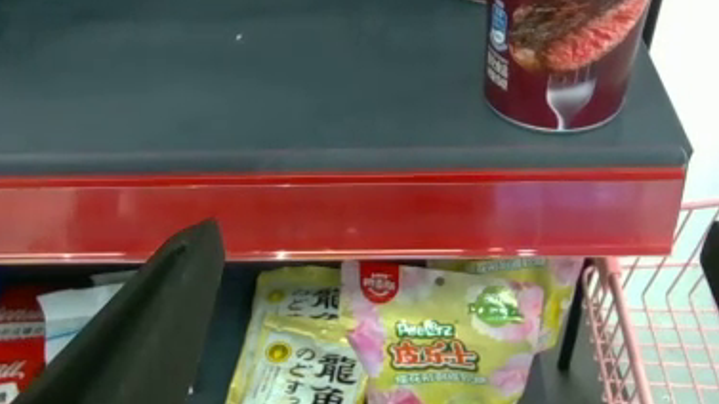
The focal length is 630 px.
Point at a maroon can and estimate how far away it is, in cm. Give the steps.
Position in the image: (569, 16)
Edge pixels: (486, 21), (641, 26)
Apparent size = √((641 − 486)² + (26 − 21)²) = 155 px
Real size ≈ 6.1 cm
Depth = focal length × real size / apparent size = 630 × 6.1 / 155 = 24.8 cm
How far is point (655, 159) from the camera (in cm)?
26.6
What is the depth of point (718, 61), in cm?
204.8
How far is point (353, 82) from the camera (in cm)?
31.2
